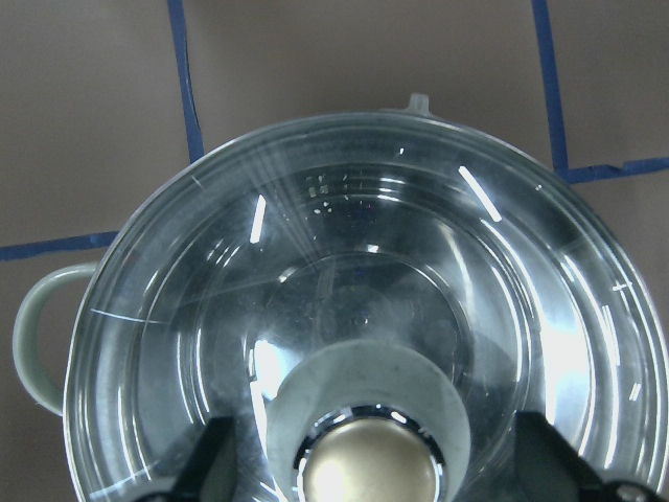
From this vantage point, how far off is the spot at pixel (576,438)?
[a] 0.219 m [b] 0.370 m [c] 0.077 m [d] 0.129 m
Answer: a
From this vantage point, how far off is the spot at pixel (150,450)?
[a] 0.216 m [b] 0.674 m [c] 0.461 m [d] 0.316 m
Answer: a
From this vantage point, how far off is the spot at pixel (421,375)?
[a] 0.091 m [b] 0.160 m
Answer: b
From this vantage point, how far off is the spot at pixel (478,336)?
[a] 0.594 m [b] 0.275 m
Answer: b
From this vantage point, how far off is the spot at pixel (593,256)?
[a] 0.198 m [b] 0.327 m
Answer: a
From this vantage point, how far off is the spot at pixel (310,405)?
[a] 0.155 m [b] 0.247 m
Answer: a
